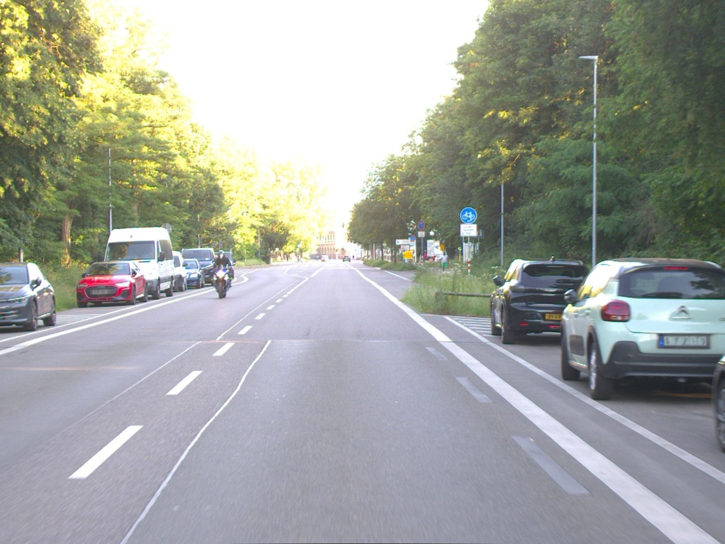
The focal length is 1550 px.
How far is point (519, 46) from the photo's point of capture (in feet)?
243

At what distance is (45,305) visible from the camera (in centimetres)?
3202

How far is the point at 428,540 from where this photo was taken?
8.29m

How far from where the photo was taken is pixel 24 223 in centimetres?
5812

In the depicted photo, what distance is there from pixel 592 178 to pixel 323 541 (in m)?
57.7

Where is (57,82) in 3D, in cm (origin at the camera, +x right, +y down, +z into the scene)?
(-1109, -686, 5645)

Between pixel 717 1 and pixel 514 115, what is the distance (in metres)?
47.7

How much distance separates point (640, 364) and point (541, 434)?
2854 millimetres

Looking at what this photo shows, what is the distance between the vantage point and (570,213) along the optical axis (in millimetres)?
71422

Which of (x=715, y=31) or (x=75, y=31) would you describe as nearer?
(x=715, y=31)

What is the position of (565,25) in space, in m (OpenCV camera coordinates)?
(9.10, -10.97, 69.65)

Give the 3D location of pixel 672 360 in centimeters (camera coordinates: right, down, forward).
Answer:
(310, 88, 1558)

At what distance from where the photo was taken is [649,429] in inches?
533

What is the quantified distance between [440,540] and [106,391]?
370 inches

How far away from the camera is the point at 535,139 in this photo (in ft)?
250

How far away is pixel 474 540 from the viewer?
8.33 metres

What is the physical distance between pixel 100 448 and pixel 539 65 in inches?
2379

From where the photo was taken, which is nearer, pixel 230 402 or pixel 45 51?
pixel 230 402

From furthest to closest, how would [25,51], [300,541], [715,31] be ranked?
[25,51] → [715,31] → [300,541]

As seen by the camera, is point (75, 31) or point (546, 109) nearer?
point (75, 31)

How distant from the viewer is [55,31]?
194 ft

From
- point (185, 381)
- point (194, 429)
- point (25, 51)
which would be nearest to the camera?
point (194, 429)

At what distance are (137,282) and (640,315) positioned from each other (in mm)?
34465
